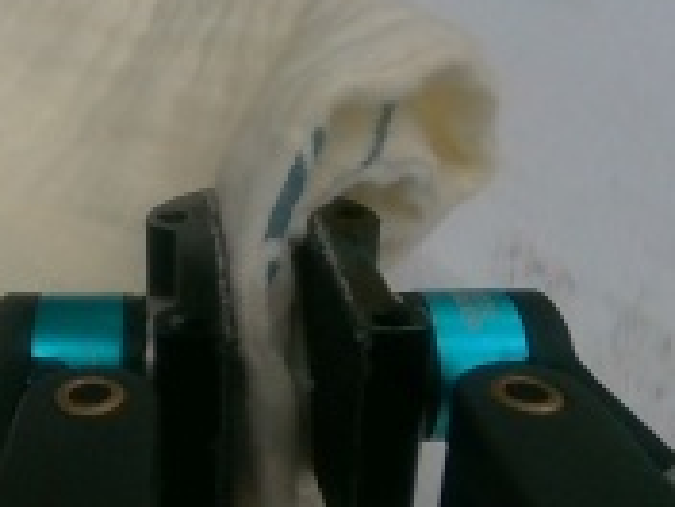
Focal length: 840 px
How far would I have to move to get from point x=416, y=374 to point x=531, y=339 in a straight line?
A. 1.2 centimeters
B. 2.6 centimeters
A
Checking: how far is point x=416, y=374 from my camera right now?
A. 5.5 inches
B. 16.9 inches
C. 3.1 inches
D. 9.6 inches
C
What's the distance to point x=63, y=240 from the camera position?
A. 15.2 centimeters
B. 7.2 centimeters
A
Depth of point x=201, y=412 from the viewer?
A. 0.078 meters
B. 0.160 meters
A
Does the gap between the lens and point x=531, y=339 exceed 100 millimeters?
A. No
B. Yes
A
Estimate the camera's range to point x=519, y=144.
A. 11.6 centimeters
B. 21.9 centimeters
B
